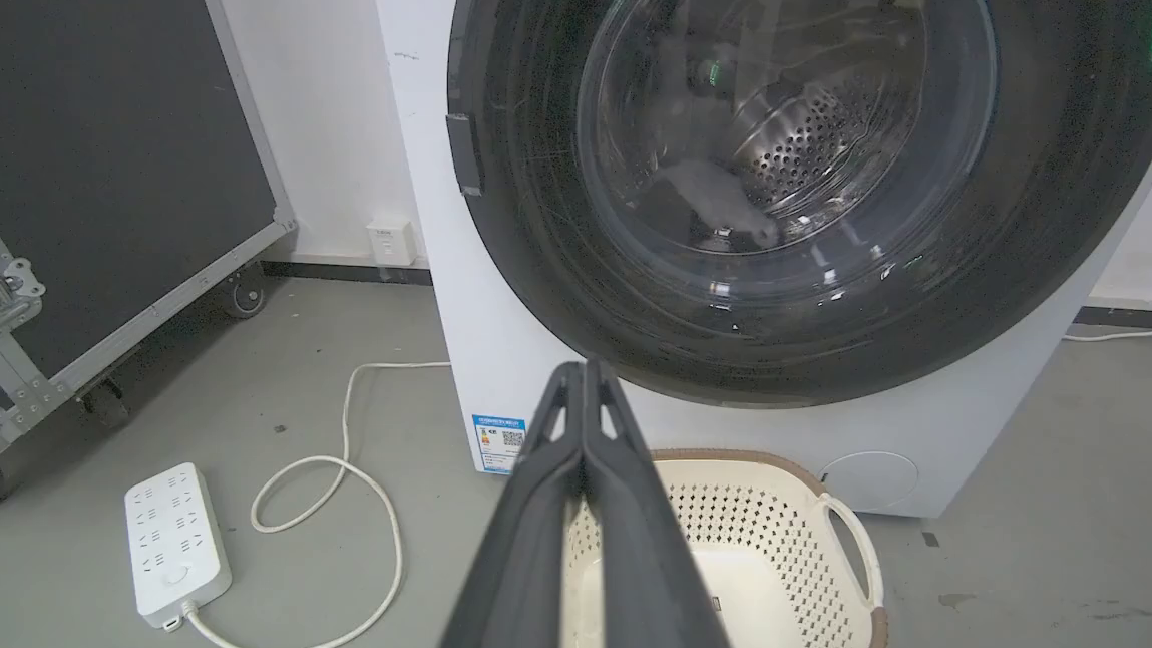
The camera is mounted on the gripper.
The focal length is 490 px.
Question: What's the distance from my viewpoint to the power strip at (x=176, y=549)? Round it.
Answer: 61 cm.

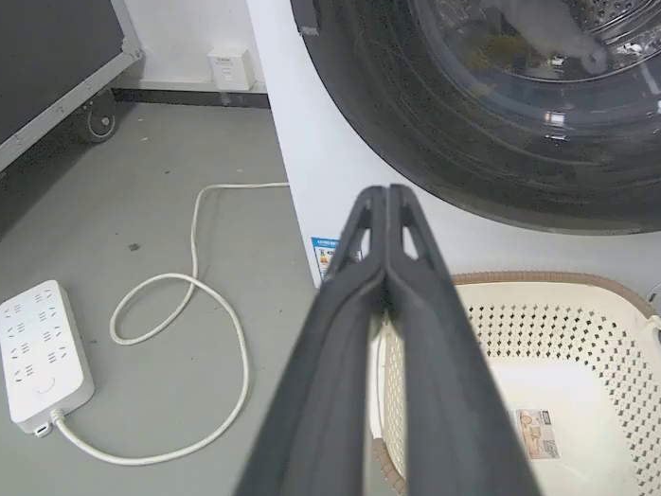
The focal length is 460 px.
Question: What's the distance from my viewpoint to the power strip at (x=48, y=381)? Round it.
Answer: 61 cm.

